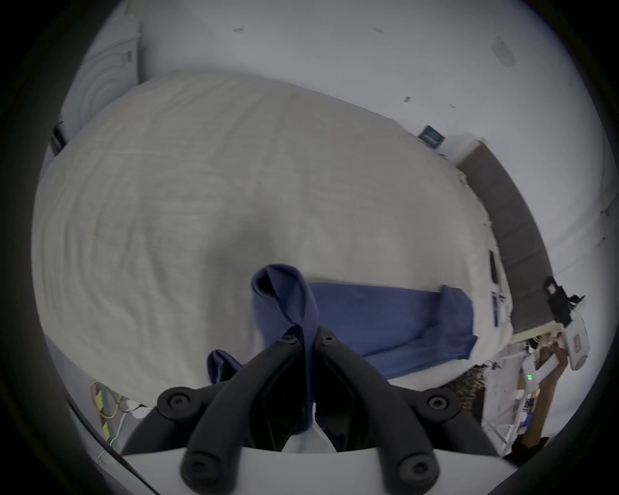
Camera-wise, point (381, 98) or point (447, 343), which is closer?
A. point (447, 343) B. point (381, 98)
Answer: A
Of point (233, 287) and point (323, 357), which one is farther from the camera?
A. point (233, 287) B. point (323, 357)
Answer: A
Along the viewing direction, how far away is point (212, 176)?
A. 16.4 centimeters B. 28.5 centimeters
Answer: B
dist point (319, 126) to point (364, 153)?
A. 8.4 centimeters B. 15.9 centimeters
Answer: B
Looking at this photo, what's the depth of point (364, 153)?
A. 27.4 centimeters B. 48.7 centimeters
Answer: B
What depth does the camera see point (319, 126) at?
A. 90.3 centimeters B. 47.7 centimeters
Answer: B
